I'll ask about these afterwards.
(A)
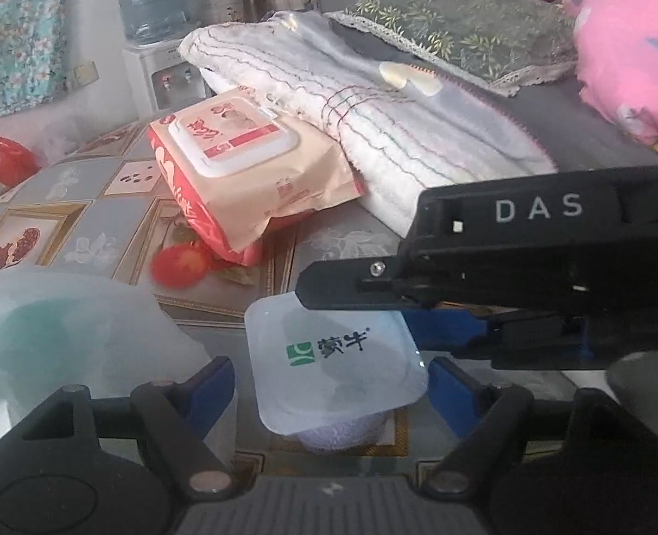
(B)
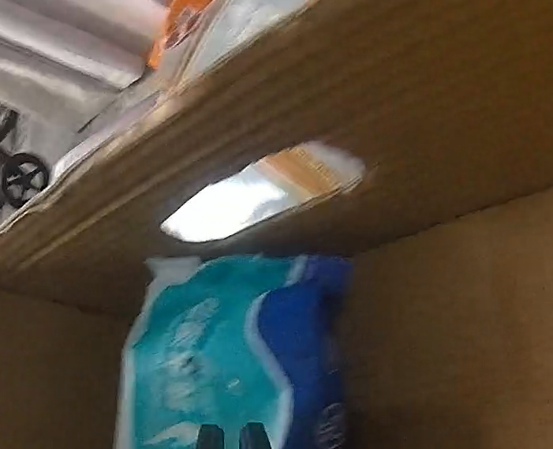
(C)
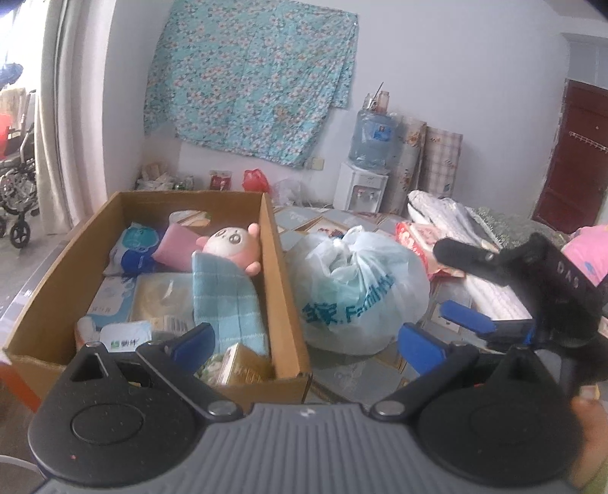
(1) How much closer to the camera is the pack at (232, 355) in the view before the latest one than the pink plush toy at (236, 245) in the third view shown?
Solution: 0.173 metres
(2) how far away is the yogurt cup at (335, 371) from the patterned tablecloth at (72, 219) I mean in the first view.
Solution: 0.312 metres
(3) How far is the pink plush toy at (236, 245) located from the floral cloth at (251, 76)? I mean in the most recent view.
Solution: 1.691 metres
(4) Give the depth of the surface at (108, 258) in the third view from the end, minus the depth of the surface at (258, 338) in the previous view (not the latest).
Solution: 0.060 metres
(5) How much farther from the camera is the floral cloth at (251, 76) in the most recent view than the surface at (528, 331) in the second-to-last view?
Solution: 1.368 metres
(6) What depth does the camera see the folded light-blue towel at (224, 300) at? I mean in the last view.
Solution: 0.336 metres
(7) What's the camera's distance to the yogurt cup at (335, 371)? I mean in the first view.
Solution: 0.135 metres
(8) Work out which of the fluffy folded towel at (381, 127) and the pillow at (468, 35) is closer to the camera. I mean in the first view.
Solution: the fluffy folded towel
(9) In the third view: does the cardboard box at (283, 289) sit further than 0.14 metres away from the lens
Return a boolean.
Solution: true
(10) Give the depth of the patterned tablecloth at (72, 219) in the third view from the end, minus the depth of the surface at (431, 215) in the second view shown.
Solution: 0.088 metres
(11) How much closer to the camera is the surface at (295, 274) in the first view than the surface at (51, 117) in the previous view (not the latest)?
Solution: 1.343 metres
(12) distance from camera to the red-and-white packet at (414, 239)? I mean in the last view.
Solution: 0.602 metres
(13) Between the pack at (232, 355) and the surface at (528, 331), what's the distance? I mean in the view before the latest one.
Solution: 0.116 metres
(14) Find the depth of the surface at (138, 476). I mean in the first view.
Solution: 0.059 metres
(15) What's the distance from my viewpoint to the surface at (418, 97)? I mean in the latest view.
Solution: 1.676 metres
